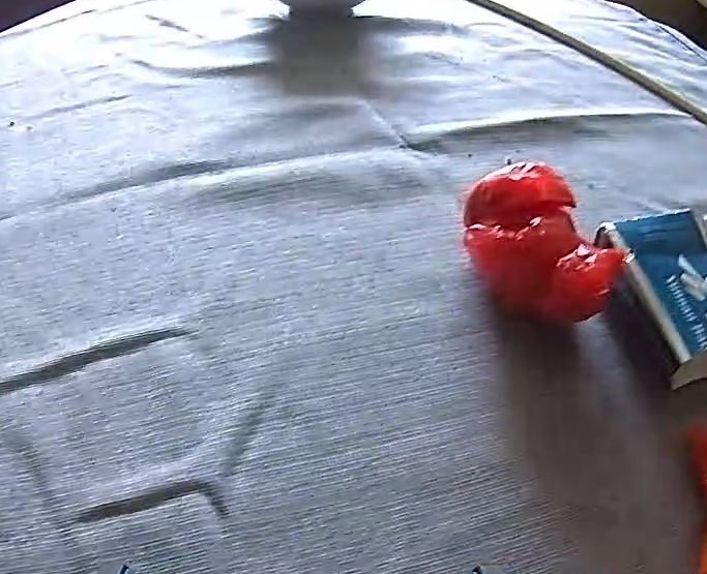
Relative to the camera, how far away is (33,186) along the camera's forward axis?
0.32 m

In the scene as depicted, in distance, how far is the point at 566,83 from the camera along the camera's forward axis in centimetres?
44.4

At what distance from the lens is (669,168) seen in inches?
14.83

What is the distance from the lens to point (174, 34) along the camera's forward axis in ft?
1.54

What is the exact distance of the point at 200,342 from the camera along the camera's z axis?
0.25 meters

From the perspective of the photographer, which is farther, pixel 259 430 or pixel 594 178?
pixel 594 178

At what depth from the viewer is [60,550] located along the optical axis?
0.18 meters

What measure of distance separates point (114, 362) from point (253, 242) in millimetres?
87

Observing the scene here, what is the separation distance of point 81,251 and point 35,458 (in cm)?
11.3

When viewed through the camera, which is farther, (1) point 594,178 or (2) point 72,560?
(1) point 594,178

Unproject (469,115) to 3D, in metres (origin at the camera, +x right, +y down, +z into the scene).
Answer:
(0.074, -0.110, 0.390)

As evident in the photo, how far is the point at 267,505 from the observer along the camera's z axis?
0.658 ft

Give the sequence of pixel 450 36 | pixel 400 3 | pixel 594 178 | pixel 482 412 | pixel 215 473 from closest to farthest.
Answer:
pixel 215 473, pixel 482 412, pixel 594 178, pixel 450 36, pixel 400 3

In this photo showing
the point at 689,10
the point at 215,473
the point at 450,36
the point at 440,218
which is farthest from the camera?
the point at 689,10

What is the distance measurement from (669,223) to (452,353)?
11.6cm

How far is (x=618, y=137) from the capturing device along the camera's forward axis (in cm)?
39.5

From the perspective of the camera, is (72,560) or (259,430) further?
(259,430)

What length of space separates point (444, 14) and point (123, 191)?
1.126 feet

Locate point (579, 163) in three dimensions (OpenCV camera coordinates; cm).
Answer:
(13.5, -7.8, 36.3)

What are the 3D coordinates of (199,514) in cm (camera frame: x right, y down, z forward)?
(-5.1, 7.5, 19.6)

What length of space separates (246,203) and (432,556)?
193mm

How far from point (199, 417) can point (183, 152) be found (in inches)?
6.99

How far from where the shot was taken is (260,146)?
1.150ft
